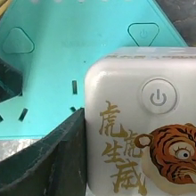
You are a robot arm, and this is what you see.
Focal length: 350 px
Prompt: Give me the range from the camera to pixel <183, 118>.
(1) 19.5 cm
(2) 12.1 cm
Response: (2)

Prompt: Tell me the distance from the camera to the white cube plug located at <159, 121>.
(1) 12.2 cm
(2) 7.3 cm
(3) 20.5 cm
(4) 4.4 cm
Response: (1)

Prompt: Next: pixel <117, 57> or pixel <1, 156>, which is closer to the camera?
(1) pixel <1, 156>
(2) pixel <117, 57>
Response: (2)

